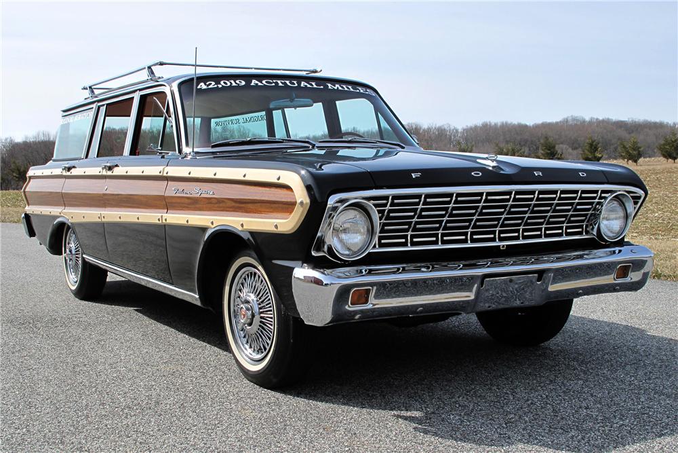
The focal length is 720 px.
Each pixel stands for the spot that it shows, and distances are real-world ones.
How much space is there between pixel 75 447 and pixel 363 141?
283cm

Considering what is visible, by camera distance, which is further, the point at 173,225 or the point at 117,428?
the point at 173,225

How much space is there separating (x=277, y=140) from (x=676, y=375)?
2847 millimetres

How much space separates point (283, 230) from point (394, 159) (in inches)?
31.3

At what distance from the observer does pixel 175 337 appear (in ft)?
17.4

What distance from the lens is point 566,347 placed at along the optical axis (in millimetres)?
4898

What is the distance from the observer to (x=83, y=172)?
246 inches

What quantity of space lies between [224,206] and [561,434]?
7.03 feet

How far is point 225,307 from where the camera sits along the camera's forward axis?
438 cm

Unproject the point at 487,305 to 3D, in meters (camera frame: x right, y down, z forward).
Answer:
(0.77, 0.41, 3.72)

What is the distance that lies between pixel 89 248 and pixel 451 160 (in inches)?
145

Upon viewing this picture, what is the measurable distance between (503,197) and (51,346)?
3320mm

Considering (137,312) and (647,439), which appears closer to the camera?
(647,439)

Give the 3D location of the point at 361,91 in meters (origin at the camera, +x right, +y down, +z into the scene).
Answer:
(0.18, -1.07, 5.70)

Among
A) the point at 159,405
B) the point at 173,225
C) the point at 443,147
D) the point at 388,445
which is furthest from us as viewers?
the point at 443,147

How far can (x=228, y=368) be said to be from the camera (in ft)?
14.6

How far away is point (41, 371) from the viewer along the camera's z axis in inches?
175

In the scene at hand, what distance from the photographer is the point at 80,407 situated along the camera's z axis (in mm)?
3754

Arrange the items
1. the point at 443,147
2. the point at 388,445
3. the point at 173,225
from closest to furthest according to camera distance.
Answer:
the point at 388,445 < the point at 173,225 < the point at 443,147

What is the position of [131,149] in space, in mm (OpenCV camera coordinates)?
(-1653, -617, 5738)

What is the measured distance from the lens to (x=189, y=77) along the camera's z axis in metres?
5.10

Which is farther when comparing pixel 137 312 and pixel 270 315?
pixel 137 312

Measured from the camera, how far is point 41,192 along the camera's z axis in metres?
7.30
